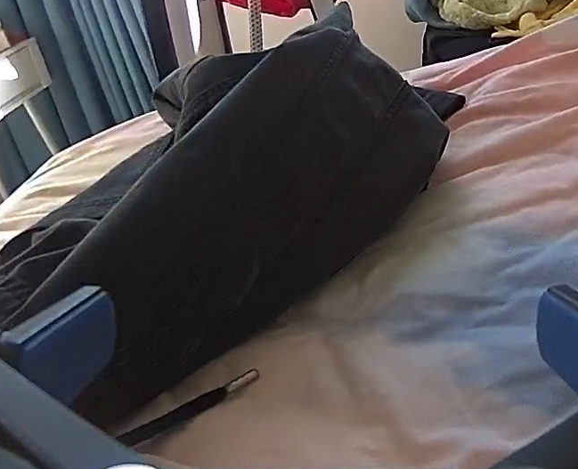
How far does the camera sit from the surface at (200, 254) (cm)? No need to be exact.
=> 40 cm.
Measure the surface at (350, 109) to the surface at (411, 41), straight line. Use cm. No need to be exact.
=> ~146 cm
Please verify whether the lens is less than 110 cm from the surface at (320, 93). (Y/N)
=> Y
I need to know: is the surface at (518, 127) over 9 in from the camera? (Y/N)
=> Y
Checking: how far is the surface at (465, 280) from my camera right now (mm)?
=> I'd estimate 393 mm.
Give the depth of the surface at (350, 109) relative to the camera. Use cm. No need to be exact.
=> 47 cm, roughly.
